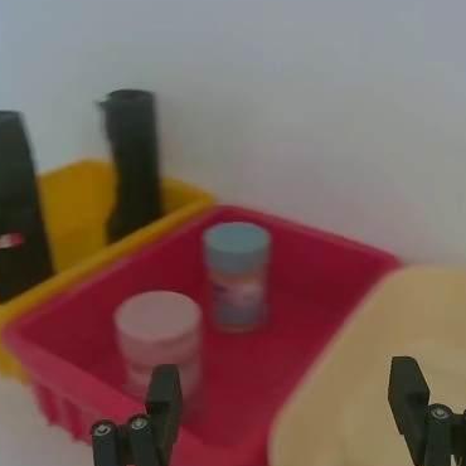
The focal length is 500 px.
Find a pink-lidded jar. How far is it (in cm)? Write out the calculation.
Pixel: (158, 324)
Edge pixels: (121, 351), (200, 351)
Size in pixels = 200 - 121 = 79 px
True size ≈ 4.6 cm
Distance = focal length · true size / size in pixels = 500 · 4.6 / 79 = 29.1 cm
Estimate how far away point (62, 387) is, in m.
0.269
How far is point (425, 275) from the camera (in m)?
0.368
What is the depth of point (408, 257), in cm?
40.5
